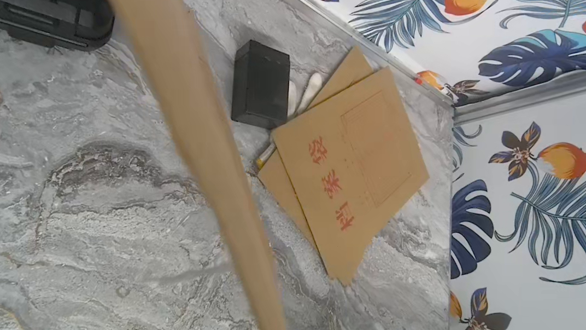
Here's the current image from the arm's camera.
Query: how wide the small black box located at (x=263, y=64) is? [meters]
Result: 0.078 meters
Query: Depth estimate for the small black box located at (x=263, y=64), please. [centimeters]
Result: 52.0 centimeters
